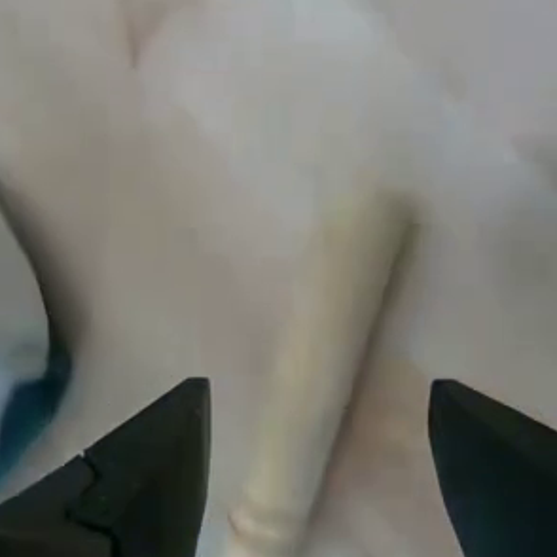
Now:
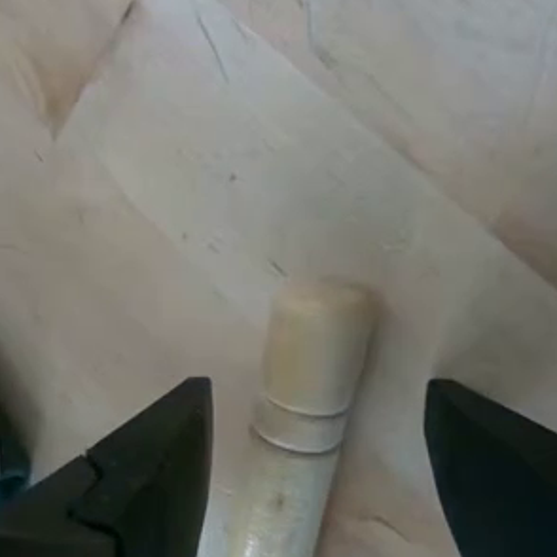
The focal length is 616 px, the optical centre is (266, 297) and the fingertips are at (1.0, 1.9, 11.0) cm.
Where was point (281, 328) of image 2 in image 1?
[321, 238]
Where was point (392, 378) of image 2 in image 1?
[424, 285]
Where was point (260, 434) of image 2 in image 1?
[290, 332]
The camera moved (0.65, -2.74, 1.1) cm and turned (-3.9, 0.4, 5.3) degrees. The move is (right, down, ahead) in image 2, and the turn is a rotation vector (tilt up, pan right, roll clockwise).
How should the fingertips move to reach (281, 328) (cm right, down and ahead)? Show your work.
Same point in image 1: (321, 238)
Lens distortion: small
Corrected for the turn = (321, 238) rotated by (3.9, -0.4, -5.3) degrees = (309, 191)
Shift in y = 191 - 328 = -137 px
Pixels from centre = 191 - 297 = -106 px
Depth = (focal length * move down - pixels from centre * move ahead) / shift = (616 * (-2.74) - (-106) * 1.1) / (-137) = (-1687.84 - (-116.6)) / (-137) = -1571.24 / (-137) = 11.5 cm
Right of the camera = (x - centre x) * depth / focal length = (281 - 266) * 11.5 / 616 = 0.3 cm
Down from the camera = (y - centre y) * depth / focal length = (328 - 297) * 11.5 / 616 = 0.6 cm
From the fingertips = (right, down, depth) - fingertips = (0.3, 0.6, 11.5) - (1.0, 1.9, 11.0) = (-0.7, -1.3, 0.5) cm
Would closing now pinch that exact spot? maybe
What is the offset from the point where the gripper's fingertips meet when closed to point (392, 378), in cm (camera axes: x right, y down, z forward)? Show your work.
Same point in image 1: (424, 285)
Lens distortion: small
Corrected for the turn = (424, 285) rotated by (3.9, -0.4, -5.3) degrees = (416, 229)
Shift in y = 229 - 378 = -149 px
Pixels from centre = 229 - 297 = -68 px
Depth = (focal length * move down - pixels from centre * move ahead) / shift = (616 * (-2.74) - (-68) * 1.1) / (-149) = (-1687.84 - (-74.8)) / (-149) = -1613.04 / (-149) = 10.8 cm
Right of the camera = (x - centre x) * depth / focal length = (392 - 266) * 10.8 / 616 = 2.2 cm
Down from the camera = (y - centre y) * depth / focal length = (378 - 297) * 10.8 / 616 = 1.4 cm
From the fingertips = (right, down, depth) - fingertips = (2.2, 1.4, 10.8) - (1.0, 1.9, 11.0) = (1.2, -0.5, -0.2) cm
Would closing now pinch that exact spot? yes
